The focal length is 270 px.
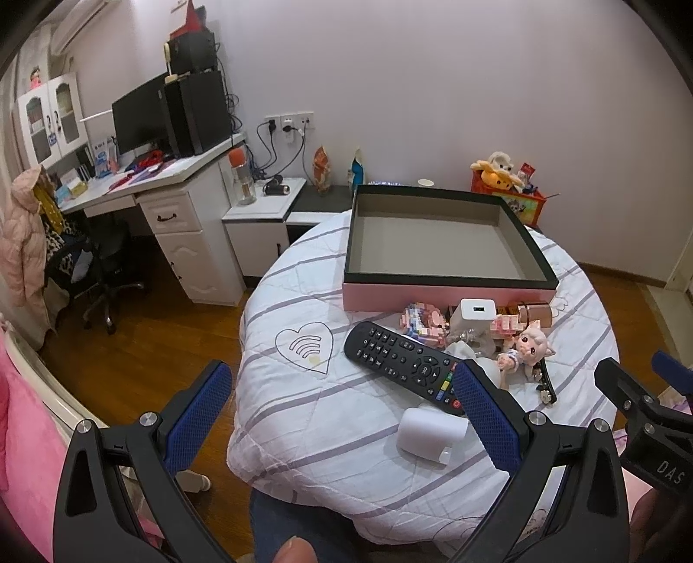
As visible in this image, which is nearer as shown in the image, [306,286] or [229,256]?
[306,286]

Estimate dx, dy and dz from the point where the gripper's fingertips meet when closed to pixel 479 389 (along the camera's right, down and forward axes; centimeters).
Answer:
(5.2, 0.4, -4.7)

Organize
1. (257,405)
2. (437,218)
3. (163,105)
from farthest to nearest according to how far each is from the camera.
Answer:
(163,105) → (437,218) → (257,405)

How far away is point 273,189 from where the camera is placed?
115.7cm

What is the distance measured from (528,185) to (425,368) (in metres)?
1.235

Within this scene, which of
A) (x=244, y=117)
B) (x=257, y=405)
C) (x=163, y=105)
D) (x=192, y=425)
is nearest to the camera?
(x=192, y=425)

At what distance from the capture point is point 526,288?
0.886 feet

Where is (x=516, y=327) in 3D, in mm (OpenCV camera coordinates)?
(190, 46, 242)

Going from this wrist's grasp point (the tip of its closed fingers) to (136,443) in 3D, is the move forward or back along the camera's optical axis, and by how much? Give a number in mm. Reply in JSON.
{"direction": "back", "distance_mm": 81}

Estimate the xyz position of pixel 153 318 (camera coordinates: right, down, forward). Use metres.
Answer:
(-1.084, 0.194, 1.264)

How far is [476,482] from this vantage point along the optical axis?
0.168 m

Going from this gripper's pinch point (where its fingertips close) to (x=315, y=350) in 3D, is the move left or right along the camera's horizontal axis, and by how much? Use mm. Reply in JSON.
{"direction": "left", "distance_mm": 26}

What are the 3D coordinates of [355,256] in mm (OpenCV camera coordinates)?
(22, -41, 381)

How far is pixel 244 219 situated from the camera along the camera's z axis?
1.070 meters

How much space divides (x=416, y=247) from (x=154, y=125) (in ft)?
4.803

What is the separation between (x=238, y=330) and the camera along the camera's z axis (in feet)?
3.956

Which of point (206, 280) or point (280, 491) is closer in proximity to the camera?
point (280, 491)

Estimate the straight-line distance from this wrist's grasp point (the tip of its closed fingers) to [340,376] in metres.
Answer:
0.142

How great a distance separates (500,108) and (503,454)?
137.6cm

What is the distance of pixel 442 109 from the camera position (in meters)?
0.953

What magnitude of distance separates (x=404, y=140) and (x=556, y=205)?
0.969m

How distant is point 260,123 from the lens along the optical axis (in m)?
1.114

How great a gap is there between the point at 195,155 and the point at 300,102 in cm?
53.4

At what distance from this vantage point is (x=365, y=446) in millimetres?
208

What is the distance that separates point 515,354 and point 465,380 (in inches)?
7.46

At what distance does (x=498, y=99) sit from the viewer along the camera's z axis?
839 millimetres

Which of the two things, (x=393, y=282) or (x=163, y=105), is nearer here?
(x=393, y=282)
